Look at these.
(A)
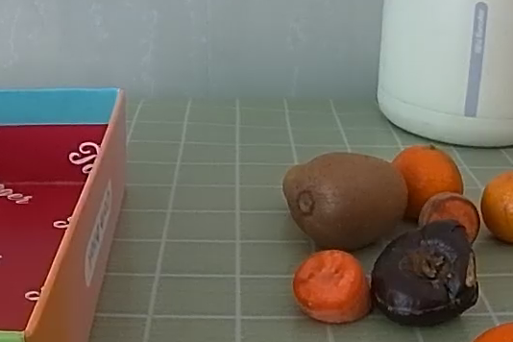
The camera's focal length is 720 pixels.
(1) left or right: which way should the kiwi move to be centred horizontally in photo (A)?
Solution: left
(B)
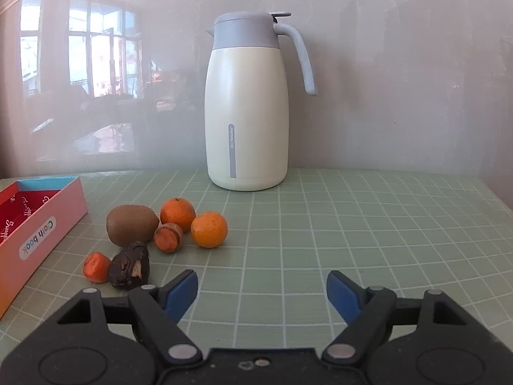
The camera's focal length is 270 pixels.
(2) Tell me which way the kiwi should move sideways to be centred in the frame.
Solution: right
